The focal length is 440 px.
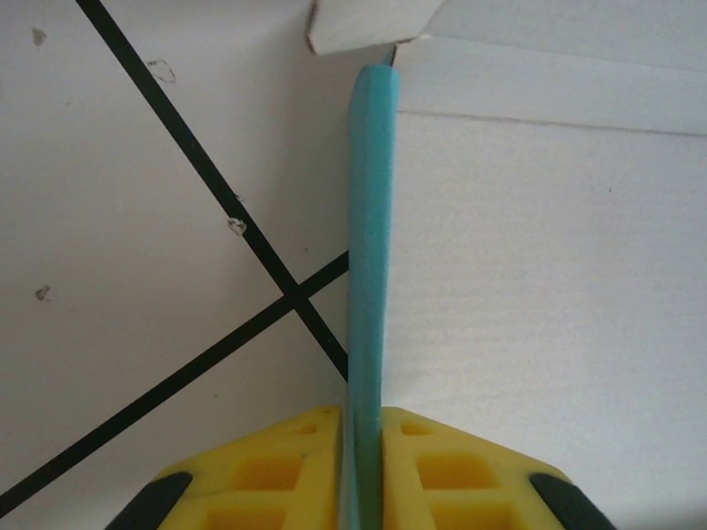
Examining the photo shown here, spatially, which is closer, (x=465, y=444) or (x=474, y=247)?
(x=465, y=444)

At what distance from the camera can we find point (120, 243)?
9.1 cm

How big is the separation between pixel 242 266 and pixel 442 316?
5.1cm

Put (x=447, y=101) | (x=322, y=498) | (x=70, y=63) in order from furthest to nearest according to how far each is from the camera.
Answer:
1. (x=447, y=101)
2. (x=70, y=63)
3. (x=322, y=498)

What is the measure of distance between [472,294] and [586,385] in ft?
0.155

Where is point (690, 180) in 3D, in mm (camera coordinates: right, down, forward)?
(101, -26, 129)

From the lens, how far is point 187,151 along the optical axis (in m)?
0.093

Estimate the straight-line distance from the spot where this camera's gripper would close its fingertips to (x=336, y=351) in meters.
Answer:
0.019

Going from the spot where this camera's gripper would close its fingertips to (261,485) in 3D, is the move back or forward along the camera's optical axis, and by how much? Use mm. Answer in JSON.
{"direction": "back", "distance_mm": 21}

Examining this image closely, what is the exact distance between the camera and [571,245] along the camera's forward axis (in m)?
0.120

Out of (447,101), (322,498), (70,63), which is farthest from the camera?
(447,101)

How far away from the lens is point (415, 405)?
4.41 inches

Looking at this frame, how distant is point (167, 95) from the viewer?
9.1cm

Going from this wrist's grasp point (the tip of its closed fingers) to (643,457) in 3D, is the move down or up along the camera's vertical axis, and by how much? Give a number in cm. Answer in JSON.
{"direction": "down", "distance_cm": 2.5}

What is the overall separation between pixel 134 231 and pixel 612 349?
0.131 m

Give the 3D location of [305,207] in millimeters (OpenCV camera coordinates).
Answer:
(-11, -14, 101)

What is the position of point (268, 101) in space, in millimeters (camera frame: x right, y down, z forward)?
(-18, -37, 97)

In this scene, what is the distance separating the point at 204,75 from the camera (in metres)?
0.093

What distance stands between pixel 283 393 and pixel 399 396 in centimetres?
2.9

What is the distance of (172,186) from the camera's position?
93 millimetres

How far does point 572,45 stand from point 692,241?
70 millimetres

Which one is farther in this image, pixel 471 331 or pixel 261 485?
pixel 471 331

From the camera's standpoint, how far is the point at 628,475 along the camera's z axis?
133mm

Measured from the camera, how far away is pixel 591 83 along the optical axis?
0.384 feet

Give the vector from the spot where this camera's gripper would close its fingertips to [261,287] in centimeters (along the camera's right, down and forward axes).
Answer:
(-2.2, -3.0, 0.6)
